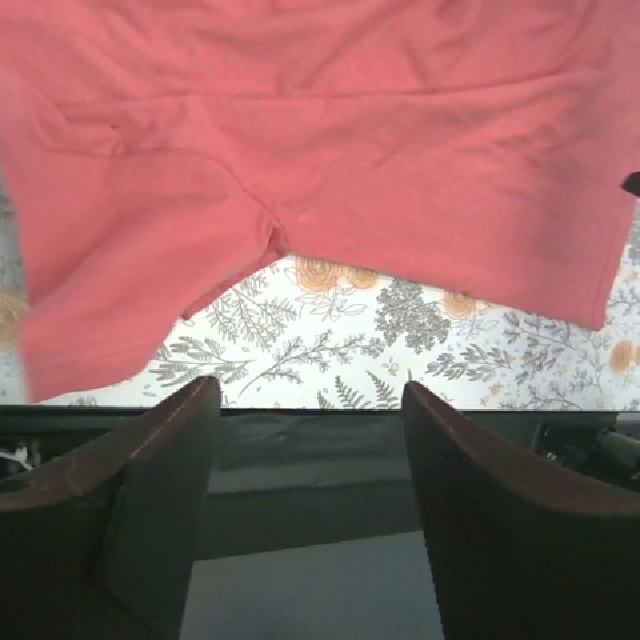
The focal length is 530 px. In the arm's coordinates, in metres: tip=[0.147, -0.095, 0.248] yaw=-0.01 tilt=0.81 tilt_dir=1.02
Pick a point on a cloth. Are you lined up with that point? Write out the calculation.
Cloth: pixel (444, 143)
Spot straight below the gripper: (150, 292)
Offset right in the image ≈ 0.242 m
Offset up in the image ≈ 0.107 m
Image right, in the arm's axes = (cos(yaw), sin(yaw)) = (cos(-0.01), sin(-0.01)) = (1.000, -0.010)
Image up, in the arm's axes = (-sin(yaw), cos(yaw)) = (0.010, 1.000)
Move = offset right × image right + offset up × image up = 0.242 × (1.000, -0.010) + 0.107 × (0.010, 1.000) = (0.243, 0.105) m
Goal = tip + move = (0.147, -0.095) + (0.243, 0.105) = (0.390, 0.010) m
Distance to move = √(0.243² + 0.105²) = 0.265 m
Lined up (within 0.02 m)? 0.265 ≥ 0.02, so no
